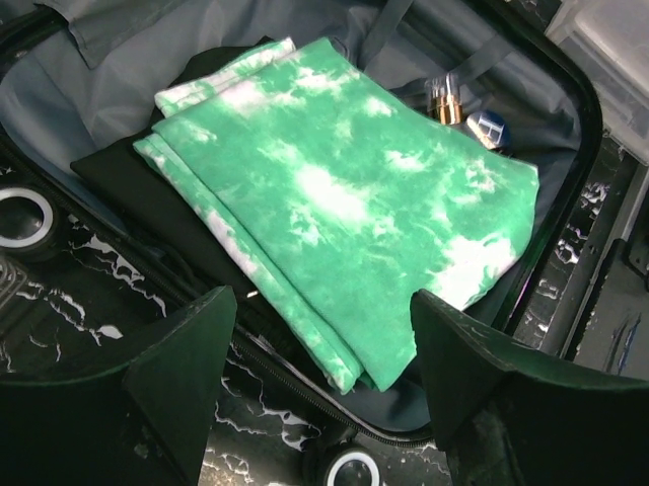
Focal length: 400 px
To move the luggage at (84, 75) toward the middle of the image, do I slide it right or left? Right
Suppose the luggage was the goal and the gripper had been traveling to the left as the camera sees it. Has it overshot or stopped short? Stopped short
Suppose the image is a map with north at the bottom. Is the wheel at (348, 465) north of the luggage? Yes
